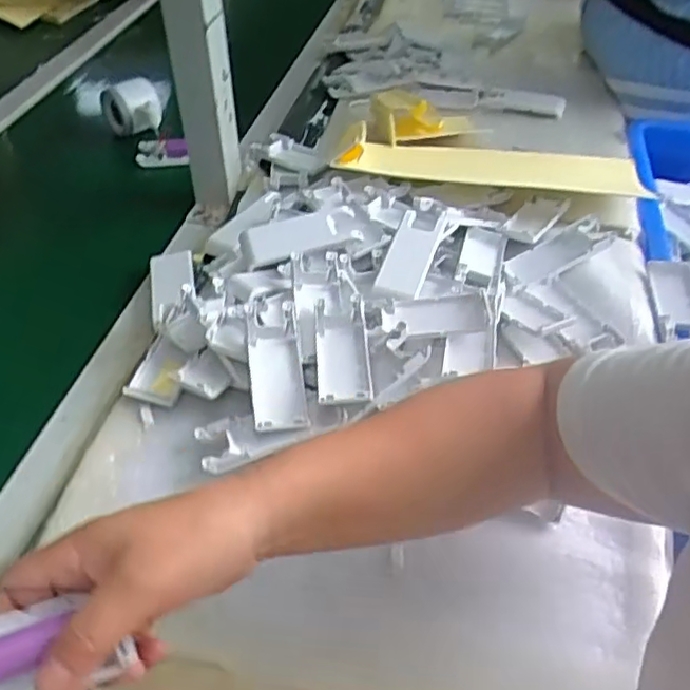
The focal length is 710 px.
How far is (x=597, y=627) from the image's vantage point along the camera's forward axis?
16.89 inches

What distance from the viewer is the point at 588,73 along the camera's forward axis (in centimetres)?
94.8

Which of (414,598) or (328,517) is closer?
(328,517)

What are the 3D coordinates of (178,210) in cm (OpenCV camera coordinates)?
(-19.4, -15.7, 82.4)

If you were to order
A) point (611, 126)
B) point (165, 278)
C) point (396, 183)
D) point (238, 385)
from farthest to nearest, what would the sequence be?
point (611, 126), point (396, 183), point (165, 278), point (238, 385)

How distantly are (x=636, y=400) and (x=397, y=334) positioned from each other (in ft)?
0.736

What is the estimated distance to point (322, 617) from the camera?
16.91 inches

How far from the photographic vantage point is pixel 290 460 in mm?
345

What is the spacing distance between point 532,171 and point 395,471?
55.3 cm

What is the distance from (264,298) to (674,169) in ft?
1.878

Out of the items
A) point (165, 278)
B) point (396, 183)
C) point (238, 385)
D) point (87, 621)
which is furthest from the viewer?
point (396, 183)

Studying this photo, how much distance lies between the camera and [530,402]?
38.7 cm

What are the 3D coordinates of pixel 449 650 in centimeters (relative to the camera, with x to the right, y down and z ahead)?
(6.2, 17.9, 41.8)

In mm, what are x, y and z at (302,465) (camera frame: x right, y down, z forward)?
(-21, 59, 344)

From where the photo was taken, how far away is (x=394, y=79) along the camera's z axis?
0.912 meters

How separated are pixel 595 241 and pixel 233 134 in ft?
1.202

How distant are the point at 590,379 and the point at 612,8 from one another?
0.709 meters

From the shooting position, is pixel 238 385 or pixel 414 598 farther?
pixel 238 385

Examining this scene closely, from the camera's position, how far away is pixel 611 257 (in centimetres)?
64.0

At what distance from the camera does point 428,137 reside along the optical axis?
0.789 meters

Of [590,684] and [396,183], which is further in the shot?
[396,183]

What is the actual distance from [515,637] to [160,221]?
2.043 feet

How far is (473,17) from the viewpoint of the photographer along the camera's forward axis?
1140 millimetres
